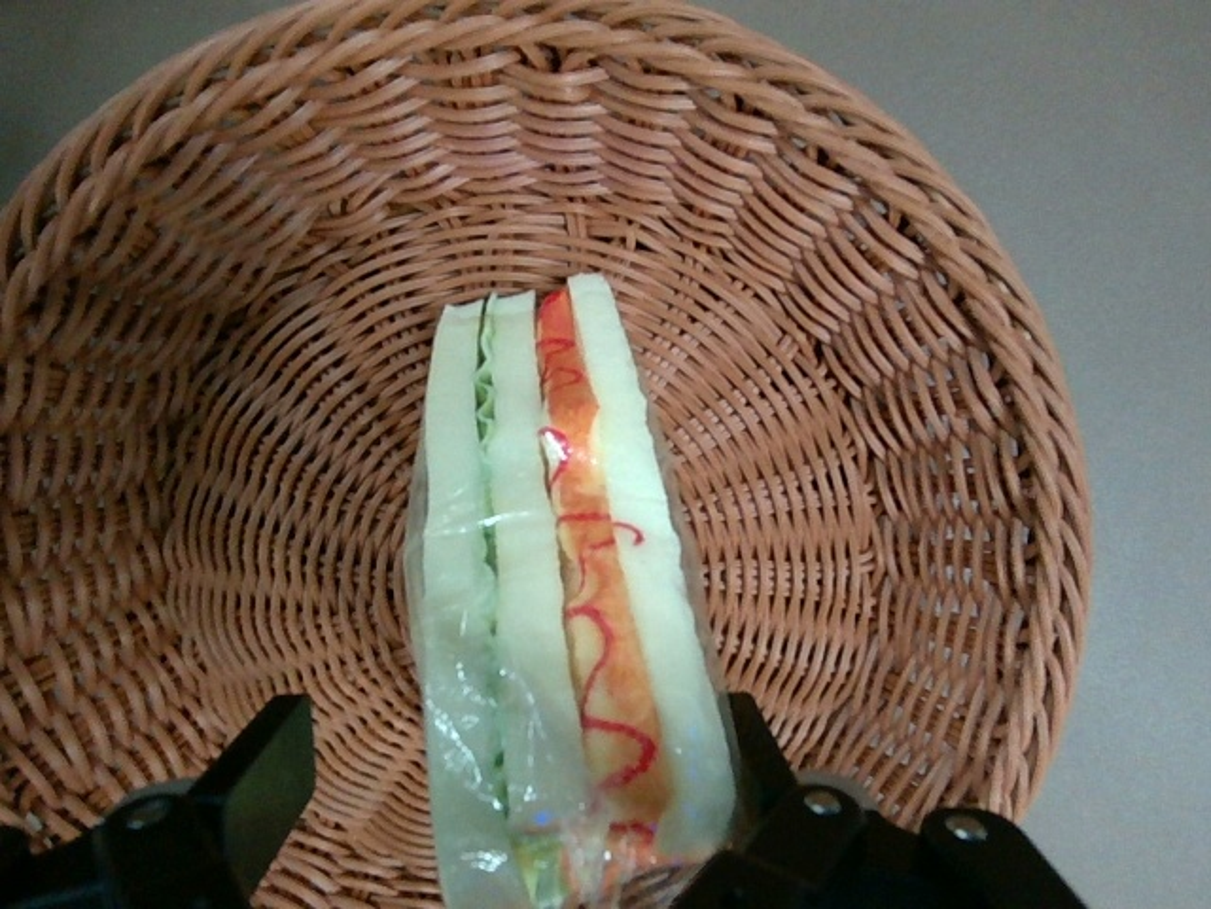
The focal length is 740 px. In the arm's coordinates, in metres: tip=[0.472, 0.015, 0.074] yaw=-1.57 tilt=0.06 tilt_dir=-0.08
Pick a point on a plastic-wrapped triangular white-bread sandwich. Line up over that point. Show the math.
Plastic-wrapped triangular white-bread sandwich: pixel (568, 606)
Spot straight below the gripper: (556, 699)
Offset right in the picture ≈ 0.005 m
Offset up in the picture ≈ 0.030 m
Picture right, in the arm's axes = (cos(yaw), sin(yaw)) = (cos(-1.57), sin(-1.57)) = (0.001, -1.000)
Picture up, in the arm's axes = (-sin(yaw), cos(yaw)) = (1.000, 0.001)
Move = offset right × picture right + offset up × picture up = 0.005 × (0.001, -1.000) + 0.030 × (1.000, 0.001) = (0.030, -0.005) m
Target = tip + move = (0.472, 0.015) + (0.030, -0.005) = (0.502, 0.010) m
Distance to move = √(0.030² + (-0.005)²) = 0.030 m
Lined up already (within 0.02 m)? 0.030 ≥ 0.02, so no
